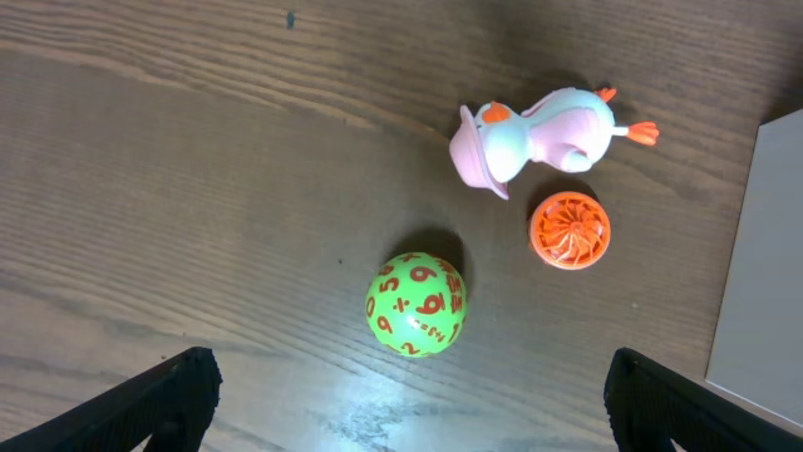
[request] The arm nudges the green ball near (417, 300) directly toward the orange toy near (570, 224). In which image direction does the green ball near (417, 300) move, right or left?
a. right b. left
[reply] a. right
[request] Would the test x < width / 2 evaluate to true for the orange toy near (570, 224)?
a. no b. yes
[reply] a. no
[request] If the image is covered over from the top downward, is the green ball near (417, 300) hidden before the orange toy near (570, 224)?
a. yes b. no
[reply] b. no
